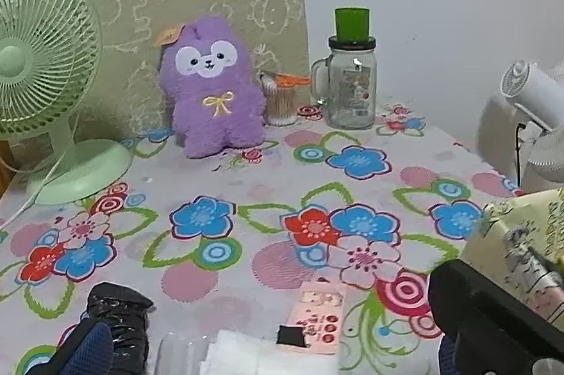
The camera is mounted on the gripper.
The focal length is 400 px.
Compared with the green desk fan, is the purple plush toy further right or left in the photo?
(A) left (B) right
(B)
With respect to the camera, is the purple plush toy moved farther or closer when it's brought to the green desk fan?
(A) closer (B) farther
(A)
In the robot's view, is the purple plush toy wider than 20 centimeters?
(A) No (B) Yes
(A)
